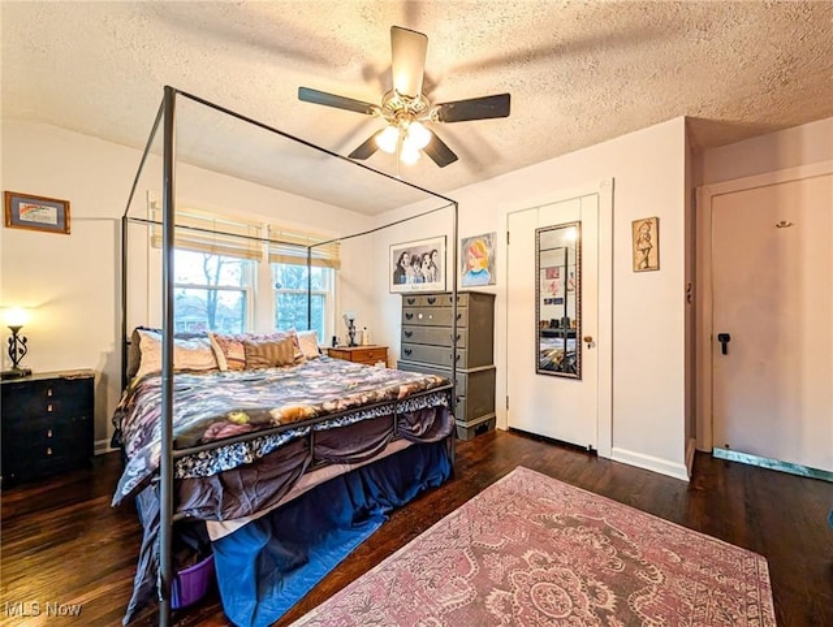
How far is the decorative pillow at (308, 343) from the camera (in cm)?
370.7
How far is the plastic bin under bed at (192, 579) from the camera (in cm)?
143.5
